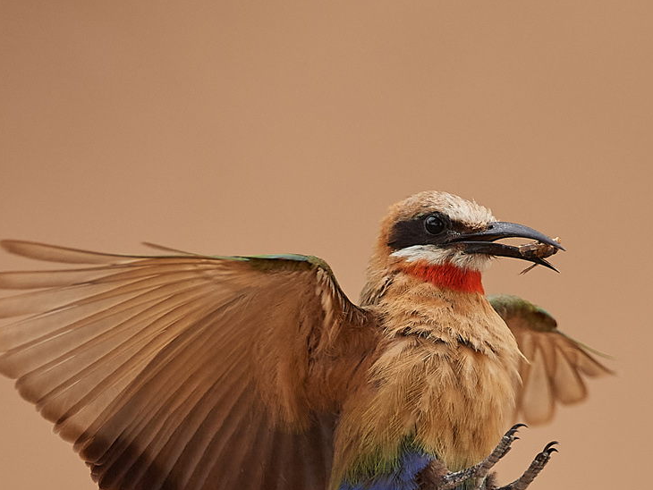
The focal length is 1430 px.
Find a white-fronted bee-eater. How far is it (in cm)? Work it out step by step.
Pixel: (284, 421)
Edges: (97, 480), (558, 331)
Apparent span = sqrt((558 - 97)**2 + (480 - 331)**2) = 484 px
True span ~ 15.5 cm
Depth = focal length * true span / apparent span = 1430 * 15.5 / 484 = 45.8 cm
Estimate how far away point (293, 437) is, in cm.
47.3
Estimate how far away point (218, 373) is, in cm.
45.4
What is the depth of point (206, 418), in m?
0.457
